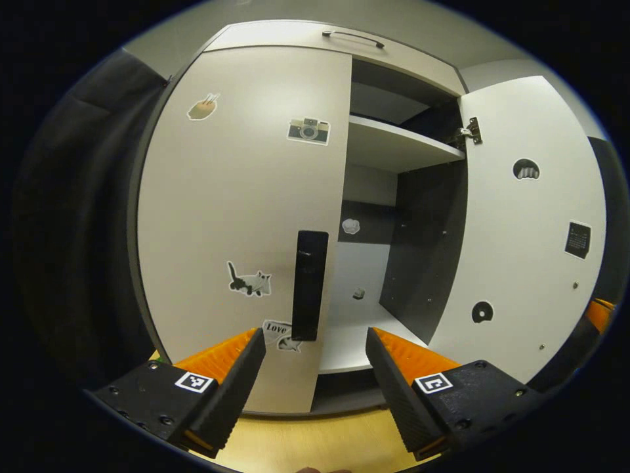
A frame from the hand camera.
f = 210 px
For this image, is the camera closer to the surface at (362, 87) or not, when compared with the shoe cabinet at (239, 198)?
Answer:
no
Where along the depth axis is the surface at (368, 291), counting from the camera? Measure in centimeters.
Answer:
around 61.0 cm
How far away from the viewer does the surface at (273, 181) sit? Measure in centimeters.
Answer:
around 21.6 cm
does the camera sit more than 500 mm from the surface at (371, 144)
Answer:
no
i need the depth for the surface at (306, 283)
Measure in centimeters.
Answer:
around 21.1 cm
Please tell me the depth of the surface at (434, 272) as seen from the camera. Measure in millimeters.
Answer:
around 388 mm
